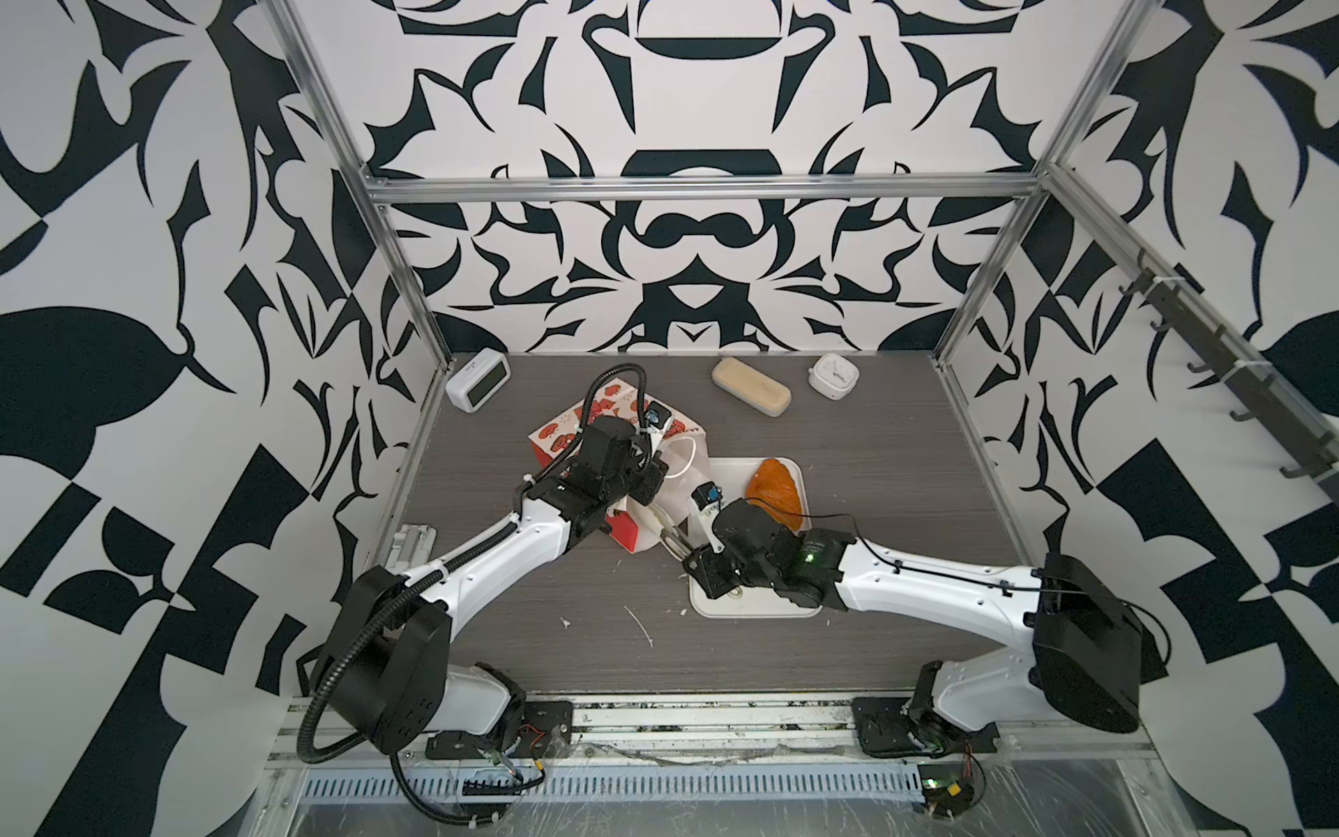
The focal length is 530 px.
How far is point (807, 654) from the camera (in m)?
0.82
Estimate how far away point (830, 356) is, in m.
1.18
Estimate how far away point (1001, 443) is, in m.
1.07
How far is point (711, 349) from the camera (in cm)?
126.4
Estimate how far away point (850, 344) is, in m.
1.27
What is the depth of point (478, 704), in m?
0.60
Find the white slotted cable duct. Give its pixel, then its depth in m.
(502, 783), 0.737 m
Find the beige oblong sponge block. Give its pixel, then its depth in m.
(734, 377), 1.154 m
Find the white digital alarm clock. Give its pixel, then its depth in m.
(475, 384), 1.085 m
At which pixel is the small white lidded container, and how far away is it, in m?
(833, 375), 1.153 m
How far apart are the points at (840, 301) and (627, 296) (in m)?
0.47
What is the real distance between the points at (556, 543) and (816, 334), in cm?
86.4
